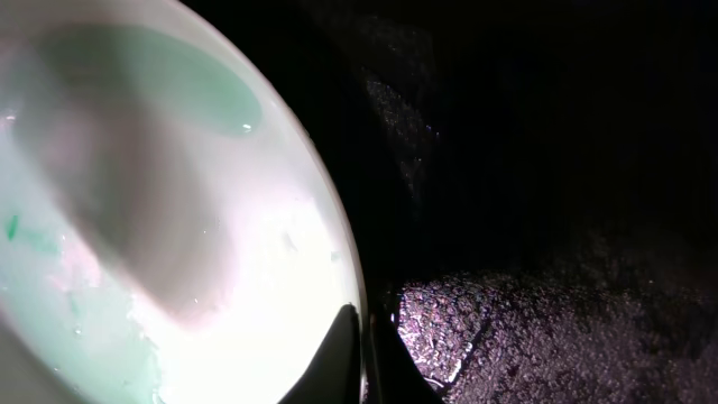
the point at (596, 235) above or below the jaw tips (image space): above
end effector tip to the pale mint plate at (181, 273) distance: 69 mm
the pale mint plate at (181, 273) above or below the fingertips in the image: above
